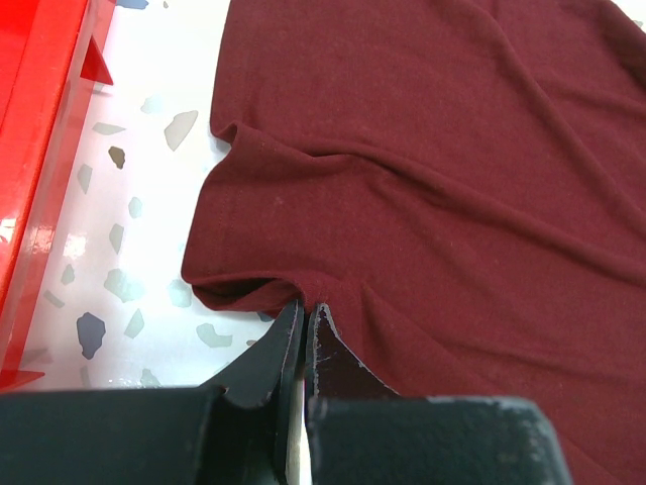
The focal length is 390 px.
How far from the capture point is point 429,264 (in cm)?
24.1

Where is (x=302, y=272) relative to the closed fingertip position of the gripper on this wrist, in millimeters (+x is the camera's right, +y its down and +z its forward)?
(-7, -10, 66)

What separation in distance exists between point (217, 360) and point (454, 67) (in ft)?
0.812

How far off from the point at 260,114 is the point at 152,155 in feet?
0.209

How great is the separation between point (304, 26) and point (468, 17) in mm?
121

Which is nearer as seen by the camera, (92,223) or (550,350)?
(92,223)

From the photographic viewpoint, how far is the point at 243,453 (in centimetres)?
5.0

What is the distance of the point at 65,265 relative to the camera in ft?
0.626

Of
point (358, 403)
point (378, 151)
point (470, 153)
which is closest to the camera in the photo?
point (358, 403)

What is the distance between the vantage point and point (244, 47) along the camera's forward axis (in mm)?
232

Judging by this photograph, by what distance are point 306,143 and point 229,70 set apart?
62 millimetres

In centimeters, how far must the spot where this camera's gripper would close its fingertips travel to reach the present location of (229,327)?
7.7

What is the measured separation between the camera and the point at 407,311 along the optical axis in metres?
0.230

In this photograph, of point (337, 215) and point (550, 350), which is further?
point (550, 350)

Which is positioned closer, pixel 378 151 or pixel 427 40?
pixel 378 151

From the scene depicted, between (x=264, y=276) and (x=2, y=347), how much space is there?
10.6 cm

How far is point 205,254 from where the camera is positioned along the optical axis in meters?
0.204

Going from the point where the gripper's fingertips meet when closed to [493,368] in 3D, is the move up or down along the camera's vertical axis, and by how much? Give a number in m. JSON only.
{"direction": "down", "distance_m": 0.051}

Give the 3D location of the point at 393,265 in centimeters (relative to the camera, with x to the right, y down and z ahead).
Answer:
(3.8, 1.2, 23.3)

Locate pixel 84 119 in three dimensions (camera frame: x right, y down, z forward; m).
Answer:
(-0.128, -0.065, 0.202)

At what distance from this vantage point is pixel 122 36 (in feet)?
0.707

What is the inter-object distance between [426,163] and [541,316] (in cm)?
12.6

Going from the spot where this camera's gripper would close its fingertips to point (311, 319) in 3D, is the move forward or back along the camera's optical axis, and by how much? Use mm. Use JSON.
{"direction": "back", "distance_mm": 28}

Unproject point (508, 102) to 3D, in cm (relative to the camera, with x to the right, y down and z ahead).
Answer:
(13.0, -10.4, 28.4)

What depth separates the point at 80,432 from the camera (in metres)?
0.031

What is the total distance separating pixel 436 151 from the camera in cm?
26.1

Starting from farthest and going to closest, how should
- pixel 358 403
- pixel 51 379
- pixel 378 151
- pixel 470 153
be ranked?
1. pixel 470 153
2. pixel 378 151
3. pixel 51 379
4. pixel 358 403
